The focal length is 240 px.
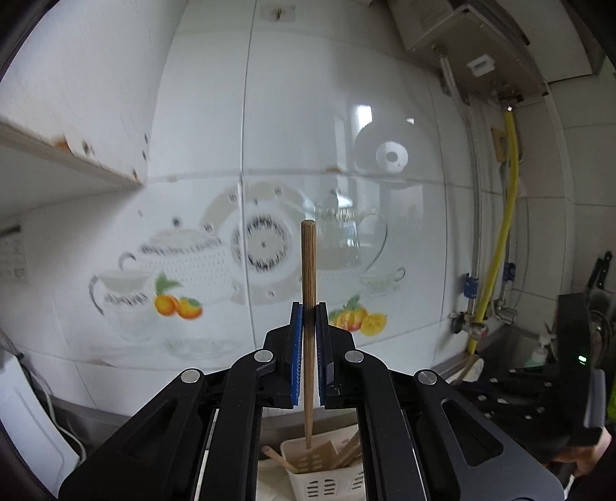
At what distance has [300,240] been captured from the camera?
0.295 m

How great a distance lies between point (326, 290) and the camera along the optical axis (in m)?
0.312

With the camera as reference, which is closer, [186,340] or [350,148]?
[186,340]

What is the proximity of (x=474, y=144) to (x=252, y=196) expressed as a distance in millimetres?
366

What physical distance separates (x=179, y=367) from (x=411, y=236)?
392 mm

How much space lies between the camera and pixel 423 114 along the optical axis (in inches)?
13.23

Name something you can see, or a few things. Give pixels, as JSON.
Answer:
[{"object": "white utensil holder", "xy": [327, 480]}]

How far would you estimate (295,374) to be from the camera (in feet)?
0.244

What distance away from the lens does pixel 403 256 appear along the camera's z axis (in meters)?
0.344

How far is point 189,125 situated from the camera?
0.784 feet

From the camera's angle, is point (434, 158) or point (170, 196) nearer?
point (170, 196)

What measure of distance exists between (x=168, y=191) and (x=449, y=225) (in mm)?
438

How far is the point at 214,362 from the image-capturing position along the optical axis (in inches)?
10.88

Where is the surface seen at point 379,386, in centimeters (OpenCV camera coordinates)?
(2.1, 4.2, 6.2)

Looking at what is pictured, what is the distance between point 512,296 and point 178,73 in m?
0.882

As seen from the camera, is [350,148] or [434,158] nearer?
[350,148]

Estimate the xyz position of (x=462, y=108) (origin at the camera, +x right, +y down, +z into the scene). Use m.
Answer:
(0.247, -0.228, 0.277)

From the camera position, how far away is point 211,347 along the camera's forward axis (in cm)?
27.4
